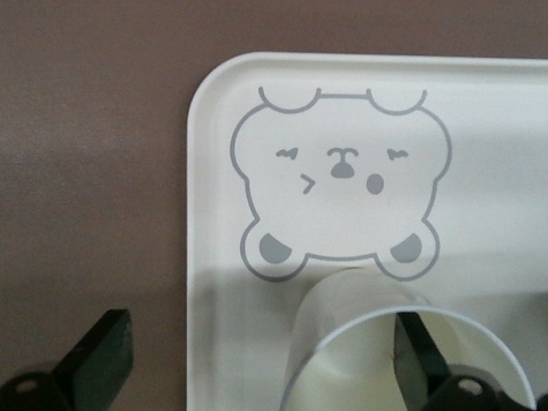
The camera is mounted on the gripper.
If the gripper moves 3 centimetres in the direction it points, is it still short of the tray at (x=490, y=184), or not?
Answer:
Yes
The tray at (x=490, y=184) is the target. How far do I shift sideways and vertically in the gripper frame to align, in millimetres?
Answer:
Right by 105 millimetres, up by 50 millimetres
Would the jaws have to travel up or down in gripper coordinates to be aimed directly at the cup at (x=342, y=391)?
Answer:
Down
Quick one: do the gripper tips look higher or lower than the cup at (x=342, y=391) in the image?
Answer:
Higher
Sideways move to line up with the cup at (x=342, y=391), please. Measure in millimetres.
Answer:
Right by 34 millimetres
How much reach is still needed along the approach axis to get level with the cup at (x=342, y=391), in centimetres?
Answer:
3.9 centimetres
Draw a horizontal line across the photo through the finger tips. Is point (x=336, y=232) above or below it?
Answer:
Above
